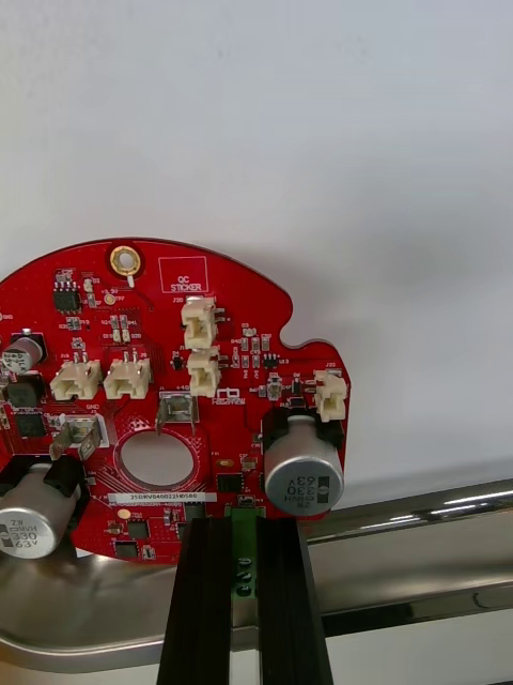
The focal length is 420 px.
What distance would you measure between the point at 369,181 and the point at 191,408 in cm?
7.5

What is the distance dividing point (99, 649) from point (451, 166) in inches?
7.02

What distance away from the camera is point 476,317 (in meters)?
0.128

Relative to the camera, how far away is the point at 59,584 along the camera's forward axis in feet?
0.471

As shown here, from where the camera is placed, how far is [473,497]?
147 millimetres

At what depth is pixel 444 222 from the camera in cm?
11.7

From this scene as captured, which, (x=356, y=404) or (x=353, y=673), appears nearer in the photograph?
(x=356, y=404)

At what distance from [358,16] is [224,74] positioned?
34mm

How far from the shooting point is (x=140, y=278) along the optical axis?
93mm

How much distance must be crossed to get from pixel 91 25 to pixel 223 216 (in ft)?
0.171

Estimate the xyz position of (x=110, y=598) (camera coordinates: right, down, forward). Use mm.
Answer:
(-47, 92, 143)

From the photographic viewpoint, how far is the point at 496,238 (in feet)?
0.393

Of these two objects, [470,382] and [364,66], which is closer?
[364,66]

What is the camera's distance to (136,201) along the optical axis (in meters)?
0.108

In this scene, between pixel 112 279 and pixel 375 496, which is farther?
pixel 375 496

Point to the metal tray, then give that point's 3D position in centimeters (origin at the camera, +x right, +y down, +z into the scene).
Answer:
[450,535], at (6.9, 6.9, 14.0)

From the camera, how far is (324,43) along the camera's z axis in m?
0.100

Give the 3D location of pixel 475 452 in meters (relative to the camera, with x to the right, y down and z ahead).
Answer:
(0.080, 0.042, 0.146)

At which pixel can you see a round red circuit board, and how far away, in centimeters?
(160,385), 10.1 centimeters
